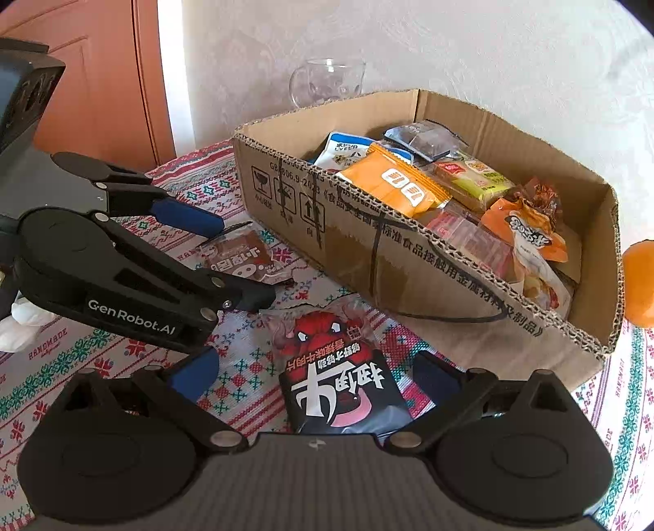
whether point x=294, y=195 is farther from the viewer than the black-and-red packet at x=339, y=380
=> yes
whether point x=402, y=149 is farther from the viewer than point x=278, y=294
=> yes
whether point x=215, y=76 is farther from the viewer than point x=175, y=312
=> yes
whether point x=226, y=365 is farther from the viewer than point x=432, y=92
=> no
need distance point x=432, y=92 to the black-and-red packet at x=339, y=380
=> 13.1 inches
